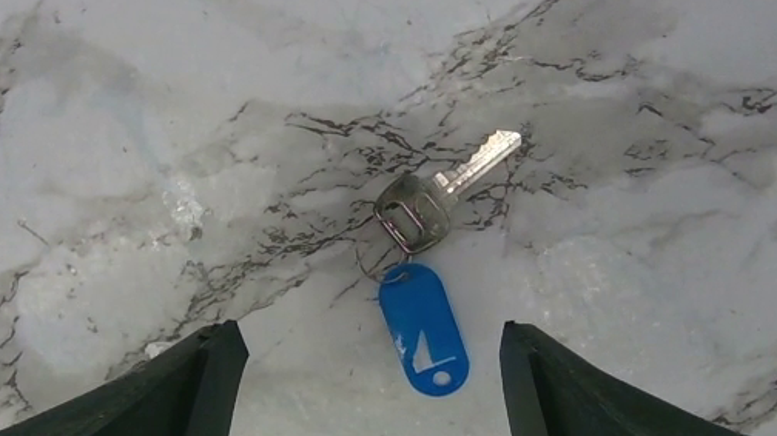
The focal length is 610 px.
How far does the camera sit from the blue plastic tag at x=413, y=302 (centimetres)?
20.3 cm
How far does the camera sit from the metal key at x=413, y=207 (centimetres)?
19.9 cm
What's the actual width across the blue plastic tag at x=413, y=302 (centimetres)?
2.2 cm
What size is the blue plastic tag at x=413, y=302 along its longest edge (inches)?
1.9 in
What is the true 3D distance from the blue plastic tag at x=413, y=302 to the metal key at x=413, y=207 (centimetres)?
3.2 cm
